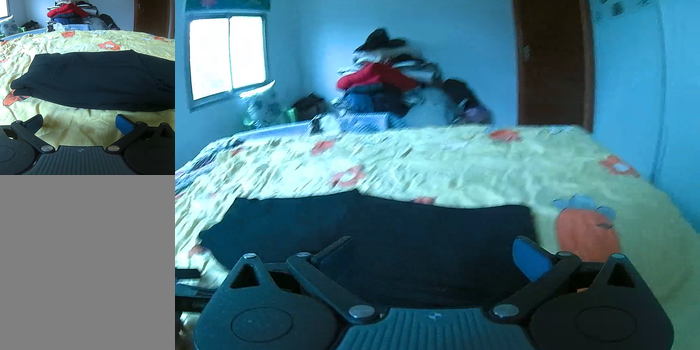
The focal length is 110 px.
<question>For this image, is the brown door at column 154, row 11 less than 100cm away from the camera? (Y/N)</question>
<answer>N</answer>
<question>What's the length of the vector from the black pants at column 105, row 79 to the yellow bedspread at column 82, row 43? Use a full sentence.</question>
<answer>The black pants at column 105, row 79 and the yellow bedspread at column 82, row 43 are 29.6cm apart.</answer>
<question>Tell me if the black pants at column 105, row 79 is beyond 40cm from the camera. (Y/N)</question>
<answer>N</answer>
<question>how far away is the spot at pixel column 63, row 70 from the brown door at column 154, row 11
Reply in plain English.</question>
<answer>Straight-line distance, the brown door at column 154, row 11 to the spot at pixel column 63, row 70: 260.7cm.</answer>
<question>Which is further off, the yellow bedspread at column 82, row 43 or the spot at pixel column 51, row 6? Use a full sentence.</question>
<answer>Seen from the camera, of the yellow bedspread at column 82, row 43 and the spot at pixel column 51, row 6 the further one is the spot at pixel column 51, row 6.</answer>
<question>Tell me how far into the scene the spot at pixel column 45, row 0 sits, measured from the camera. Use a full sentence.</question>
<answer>As far as I can tell, the spot at pixel column 45, row 0 is 191.2cm from the camera.</answer>
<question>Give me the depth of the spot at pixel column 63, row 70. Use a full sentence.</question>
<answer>From the viewpoint of this photo, the spot at pixel column 63, row 70 is 22.9cm away.</answer>
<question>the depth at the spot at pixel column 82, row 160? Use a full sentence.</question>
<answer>Seen from the camera, the spot at pixel column 82, row 160 lies at a depth of 5.0cm.</answer>
